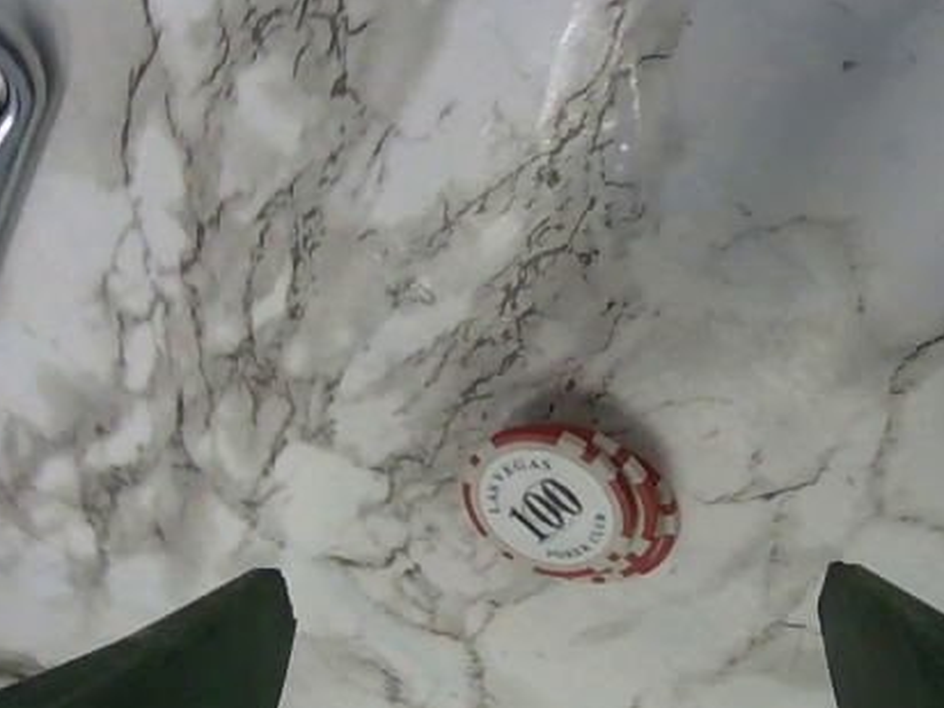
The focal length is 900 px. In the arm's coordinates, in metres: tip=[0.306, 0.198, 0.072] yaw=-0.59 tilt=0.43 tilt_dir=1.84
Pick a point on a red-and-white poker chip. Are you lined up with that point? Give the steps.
Red-and-white poker chip: pixel (564, 500)
Spot straight below the gripper: (653, 418)
Offset right in the picture: about -0.016 m
Offset up in the picture: about -0.017 m
Picture right, in the arm's axes = (cos(yaw), sin(yaw)) = (cos(-0.59), sin(-0.59)) = (0.831, -0.556)
Picture up, in the arm's axes = (-sin(yaw), cos(yaw)) = (0.556, 0.831)
Move = offset right * picture right + offset up * picture up = -0.016 * (0.831, -0.556) + (-0.017) * (0.556, 0.831) = (-0.023, -0.005) m
Goal = tip + move = (0.306, 0.198) + (-0.023, -0.005) = (0.283, 0.193) m
Distance to move = sqrt((-0.023)^2 + (-0.005)^2) = 0.024 m
Lined up (within 0.02 m)? 0.024 >= 0.02, so no
